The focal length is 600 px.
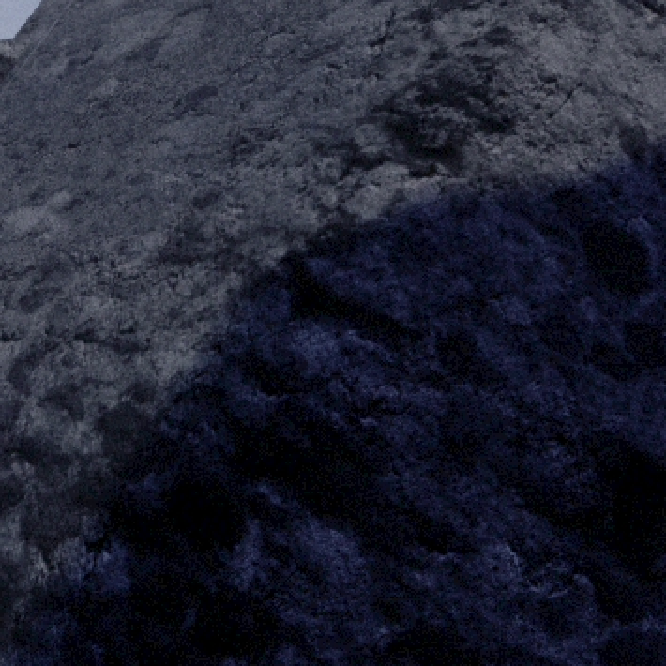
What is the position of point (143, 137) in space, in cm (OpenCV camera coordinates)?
(-77, -79, 246)

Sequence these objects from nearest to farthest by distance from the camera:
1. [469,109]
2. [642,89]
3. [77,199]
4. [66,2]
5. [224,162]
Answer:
[469,109] → [642,89] → [224,162] → [77,199] → [66,2]

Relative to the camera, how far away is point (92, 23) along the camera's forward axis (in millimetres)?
3269

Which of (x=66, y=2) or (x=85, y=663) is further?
(x=66, y=2)

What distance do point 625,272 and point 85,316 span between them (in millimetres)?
1723

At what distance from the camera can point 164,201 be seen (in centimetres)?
218

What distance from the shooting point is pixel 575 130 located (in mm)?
1767

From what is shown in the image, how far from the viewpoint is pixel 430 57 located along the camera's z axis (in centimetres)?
189

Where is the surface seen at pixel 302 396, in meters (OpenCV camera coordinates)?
(-0.07, 0.16, 1.50)

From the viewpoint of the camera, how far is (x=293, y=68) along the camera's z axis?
7.22ft

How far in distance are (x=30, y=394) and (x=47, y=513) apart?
1.52 feet

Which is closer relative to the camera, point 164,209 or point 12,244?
point 164,209

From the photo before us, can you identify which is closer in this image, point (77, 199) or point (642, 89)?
point (642, 89)

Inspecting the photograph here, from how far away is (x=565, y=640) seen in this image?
57.4 inches

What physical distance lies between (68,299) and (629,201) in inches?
73.8

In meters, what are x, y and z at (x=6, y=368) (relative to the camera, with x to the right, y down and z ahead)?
(-1.15, 0.13, 2.13)

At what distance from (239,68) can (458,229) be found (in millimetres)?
1272

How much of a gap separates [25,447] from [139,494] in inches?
21.5

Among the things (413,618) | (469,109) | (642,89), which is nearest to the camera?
(413,618)

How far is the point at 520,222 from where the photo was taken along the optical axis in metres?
1.67

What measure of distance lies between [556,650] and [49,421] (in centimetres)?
159

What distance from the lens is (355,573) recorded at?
1397 mm

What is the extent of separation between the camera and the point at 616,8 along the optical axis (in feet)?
6.20
